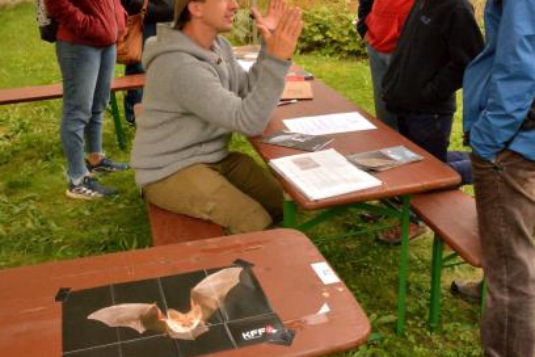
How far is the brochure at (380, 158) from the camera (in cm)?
270.5
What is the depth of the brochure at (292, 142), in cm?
287.8
